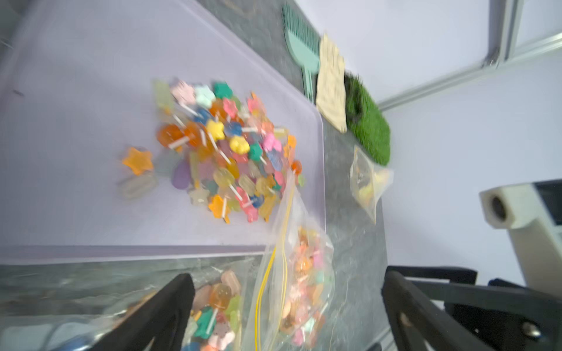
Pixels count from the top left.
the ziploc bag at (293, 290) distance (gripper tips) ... 0.20 meters
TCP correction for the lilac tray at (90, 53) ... 0.16 meters left and 0.10 meters up
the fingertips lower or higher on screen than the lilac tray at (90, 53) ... lower
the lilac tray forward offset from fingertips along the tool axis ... 0.12 meters
